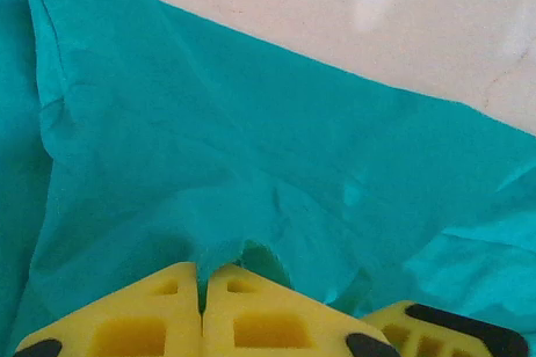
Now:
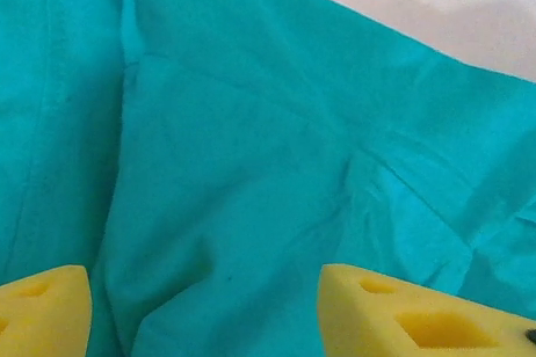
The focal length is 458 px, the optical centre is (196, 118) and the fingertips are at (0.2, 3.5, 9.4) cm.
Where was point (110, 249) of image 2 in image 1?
[33, 306]
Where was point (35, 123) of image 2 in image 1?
out of view
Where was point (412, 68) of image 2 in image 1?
[335, 99]
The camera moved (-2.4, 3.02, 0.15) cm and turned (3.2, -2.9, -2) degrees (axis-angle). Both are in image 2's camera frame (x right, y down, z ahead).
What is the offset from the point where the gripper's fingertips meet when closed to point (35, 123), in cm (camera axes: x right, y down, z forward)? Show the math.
Same point in image 1: out of view, so can't triangulate
Depth ≈ 14.9 cm
Right of the camera = (x − centre x) × depth / focal length = (35 − 196) × 14.9 / 458 = -5.2 cm
Down from the camera = (y − centre y) × depth / focal length = (123 − 118) × 14.9 / 458 = 0.2 cm
Offset = (right, down, depth) − fingertips = (-5.2, 0.2, 14.9) − (0.2, 3.5, 9.4) = (-5.4, -3.3, 5.5) cm
Is that point where the fingertips would close? no
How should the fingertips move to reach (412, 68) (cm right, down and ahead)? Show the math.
Same point in image 1: (335, 99)
Lens distortion: small
With the camera's turn undone = (335, 99) rotated by (-3.2, 2.9, 2) degrees = (361, 130)
Disparity in y = 130 − 68 = 62 px
Pixels from centre = 130 − 118 = 12 px
Depth = (focal length × move down − pixels from centre × move ahead) / disparity = (458 × 3.02 − 12 × 0.15) / 62 = (1383.16 − 1.8) / 62 = 1381.36 / 62 = 22.3 cm
Right of the camera = (x − centre x) × depth / focal length = (412 − 196) × 22.3 / 458 = 10.5 cm
Down from the camera = (y − centre y) × depth / focal length = (68 − 118) × 22.3 / 458 = -2.4 cm
Offset = (right, down, depth) − fingertips = (10.5, -2.4, 22.3) − (0.2, 3.5, 9.4) = (10.3, -5.9, 12.9) cm
Is that point where the fingertips would close? no
